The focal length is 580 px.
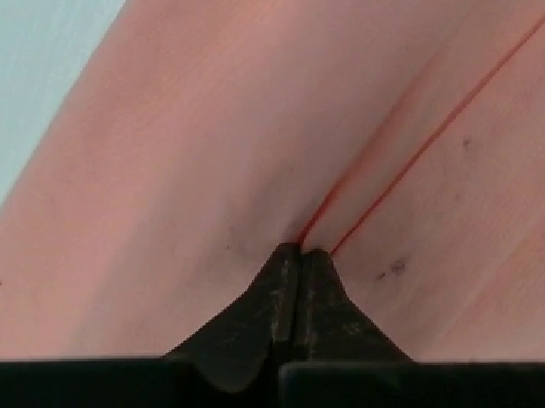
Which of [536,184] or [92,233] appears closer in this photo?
[536,184]

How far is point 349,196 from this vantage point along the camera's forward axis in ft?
0.471

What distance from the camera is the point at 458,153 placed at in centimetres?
13.1

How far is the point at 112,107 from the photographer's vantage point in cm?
15.2

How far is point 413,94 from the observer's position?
0.133m

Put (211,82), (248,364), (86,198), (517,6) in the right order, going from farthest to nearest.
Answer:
(86,198) > (211,82) > (517,6) > (248,364)

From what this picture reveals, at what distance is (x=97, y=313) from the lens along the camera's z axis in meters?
0.177

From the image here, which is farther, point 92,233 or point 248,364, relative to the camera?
point 92,233

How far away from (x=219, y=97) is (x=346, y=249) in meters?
0.049

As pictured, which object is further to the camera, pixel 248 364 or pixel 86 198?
pixel 86 198

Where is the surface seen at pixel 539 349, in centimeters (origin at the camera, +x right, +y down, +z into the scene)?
(7.0, 3.8, 14.7)

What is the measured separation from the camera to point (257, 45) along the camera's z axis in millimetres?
135

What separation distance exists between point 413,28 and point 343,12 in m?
0.016

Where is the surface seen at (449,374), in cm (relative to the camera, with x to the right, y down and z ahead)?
(1.0, 1.0, 3.3)

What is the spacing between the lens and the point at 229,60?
0.455ft

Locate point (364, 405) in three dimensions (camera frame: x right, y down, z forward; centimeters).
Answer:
(0.5, 1.1, 3.2)

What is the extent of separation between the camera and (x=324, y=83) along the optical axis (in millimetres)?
134

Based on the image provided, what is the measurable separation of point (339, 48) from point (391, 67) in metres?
0.013

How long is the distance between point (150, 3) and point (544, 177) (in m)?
0.101

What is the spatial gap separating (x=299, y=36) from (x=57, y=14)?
2.55 inches

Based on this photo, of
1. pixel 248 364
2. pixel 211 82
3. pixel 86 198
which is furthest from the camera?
pixel 86 198

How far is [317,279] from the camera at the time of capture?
0.115 metres
